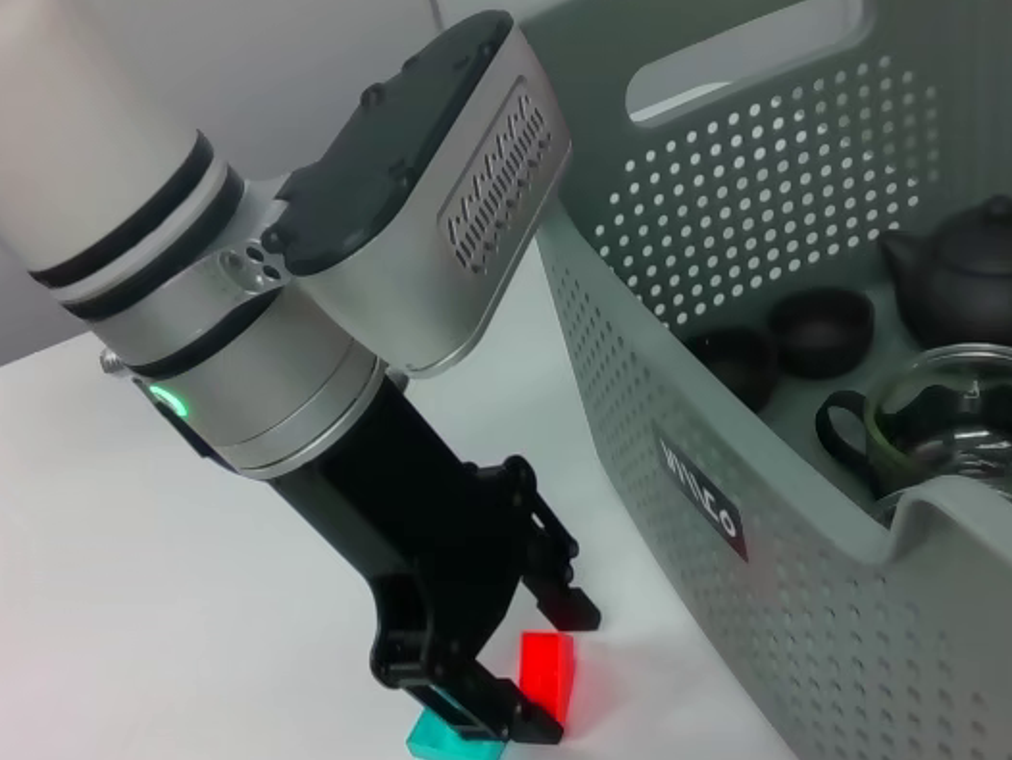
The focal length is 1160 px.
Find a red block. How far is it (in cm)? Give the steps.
Position in the image: (545, 682)
Edge pixels: (547, 632), (547, 710)
Size in the image = 710 − 632 = 78 px
Real size ≈ 2.7 cm
Depth = focal length × real size ÷ size in the image = 1160 × 2.7 ÷ 78 = 40.2 cm
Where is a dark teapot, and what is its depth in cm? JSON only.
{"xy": [999, 278], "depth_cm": 48.4}
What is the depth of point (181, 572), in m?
0.523
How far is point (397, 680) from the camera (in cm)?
34.4
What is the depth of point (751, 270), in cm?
53.1
